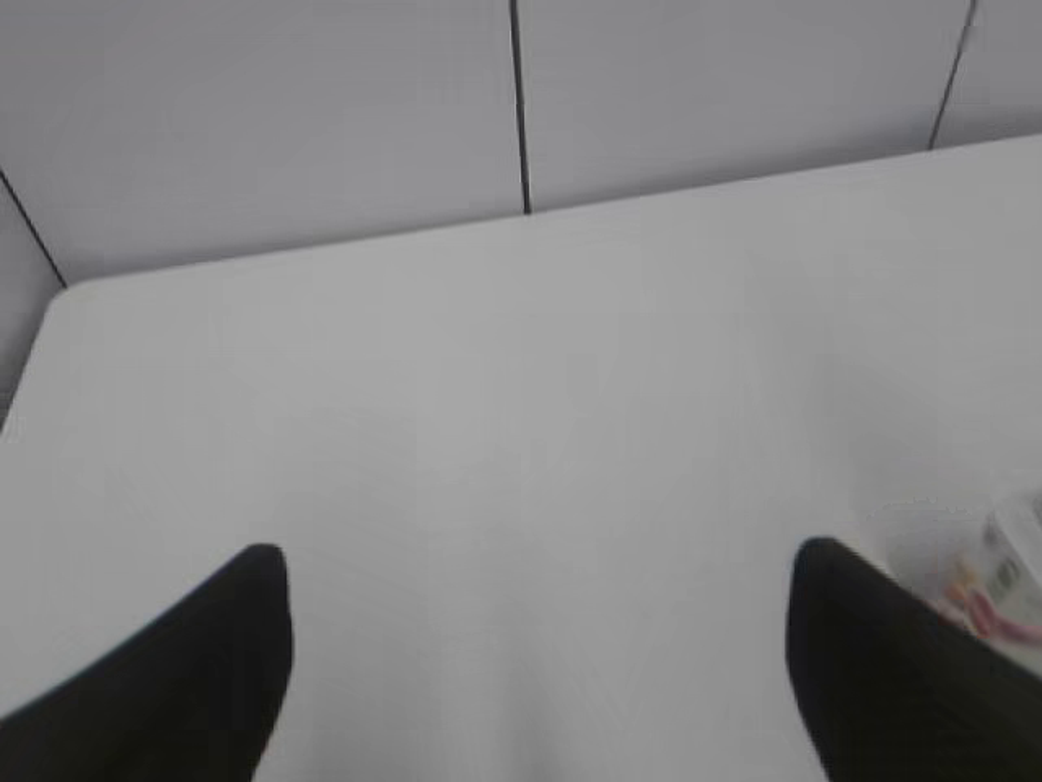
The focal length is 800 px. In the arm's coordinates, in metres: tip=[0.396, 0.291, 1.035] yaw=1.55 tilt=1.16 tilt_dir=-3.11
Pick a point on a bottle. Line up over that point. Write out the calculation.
Bottle: pixel (1008, 572)
Going straight down, the gripper lands: below the picture
Gap right in the picture ~ 0.179 m
Gap up in the picture ~ 0.123 m
Picture right, in the arm's axes = (cos(yaw), sin(yaw)) = (cos(1.55), sin(1.55)) = (0.021, 1.000)
Picture up, in the arm's axes = (-sin(yaw), cos(yaw)) = (-1.000, 0.021)
Move = gap right * picture right + gap up * picture up = 0.179 * (0.021, 1.000) + 0.123 * (-1.000, 0.021) = (-0.119, 0.182) m
Goal = tip + move = (0.396, 0.291) + (-0.119, 0.182) = (0.277, 0.473) m
Length of the move = sqrt((-0.119)**2 + 0.182**2) = 0.217 m
Lined up already (within 0.02 m)? 0.217 >= 0.02, so no
